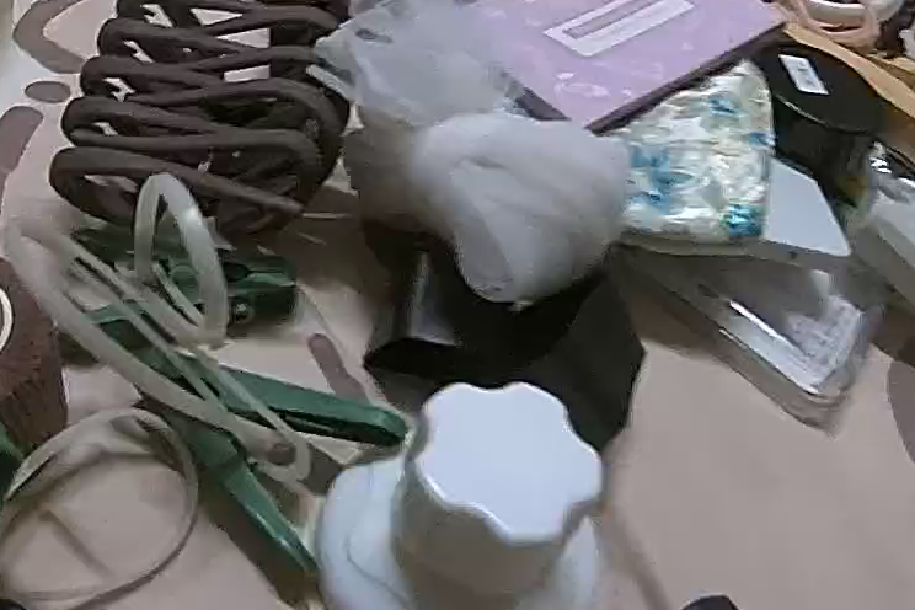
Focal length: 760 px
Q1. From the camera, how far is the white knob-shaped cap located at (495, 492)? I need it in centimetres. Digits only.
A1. 10.5

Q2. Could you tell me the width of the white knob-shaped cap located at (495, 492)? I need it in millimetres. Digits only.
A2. 27

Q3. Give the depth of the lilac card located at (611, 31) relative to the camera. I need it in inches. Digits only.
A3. 7.6

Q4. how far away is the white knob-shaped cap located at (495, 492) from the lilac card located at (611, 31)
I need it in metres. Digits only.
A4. 0.158

